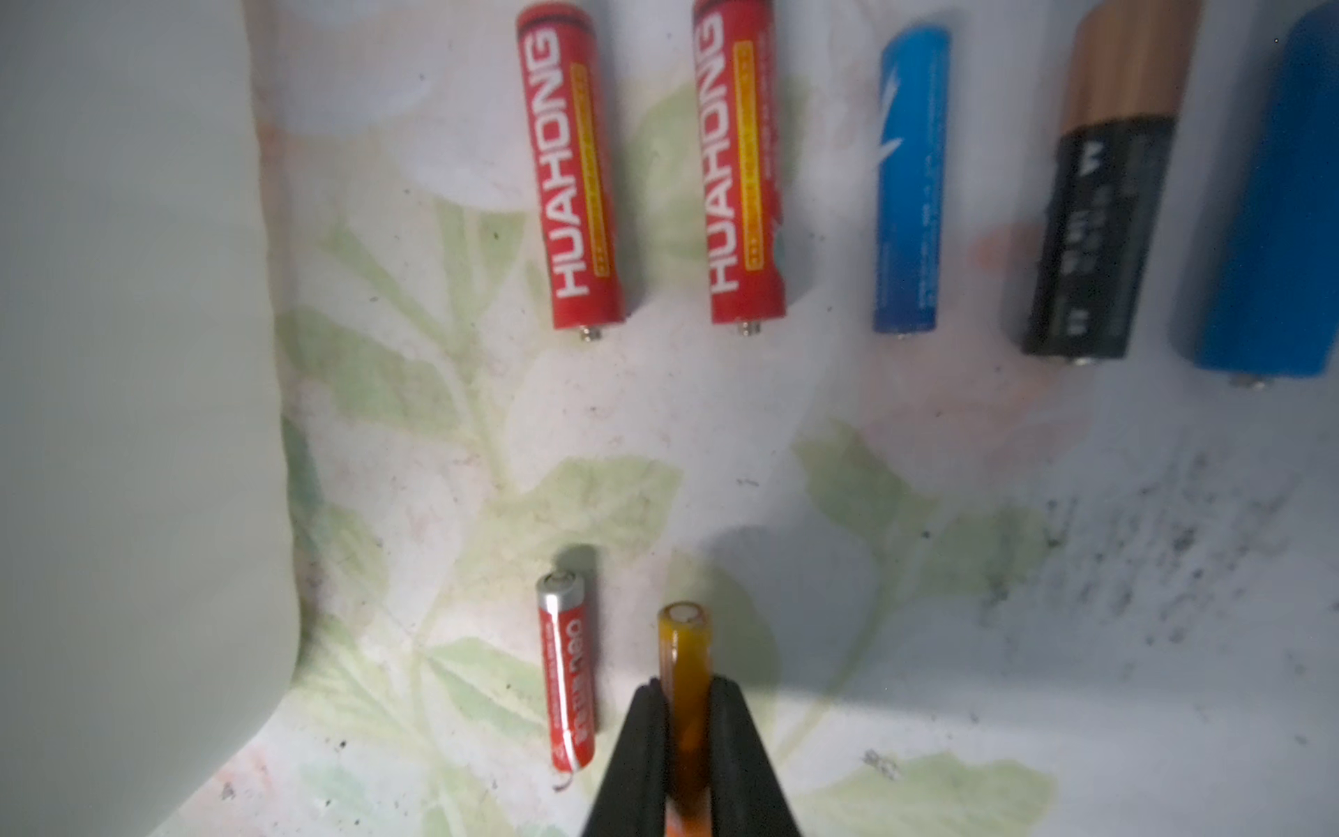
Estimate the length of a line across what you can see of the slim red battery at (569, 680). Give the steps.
True size ≈ 4.4 cm
Opposite edges: (560, 571), (578, 769)
Size in pixels = √((578 - 560)² + (769 - 571)²) = 199 px
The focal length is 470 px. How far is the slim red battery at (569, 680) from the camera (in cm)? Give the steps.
Depth = focal length · true size / size in pixels = 470 · 4.4 / 199 = 10.4 cm
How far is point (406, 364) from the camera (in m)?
0.101
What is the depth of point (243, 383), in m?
0.092
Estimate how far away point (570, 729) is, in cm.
10.4
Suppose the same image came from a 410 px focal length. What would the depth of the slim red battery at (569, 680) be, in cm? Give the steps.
Depth = focal length · true size / size in pixels = 410 · 4.4 / 199 = 9.1 cm
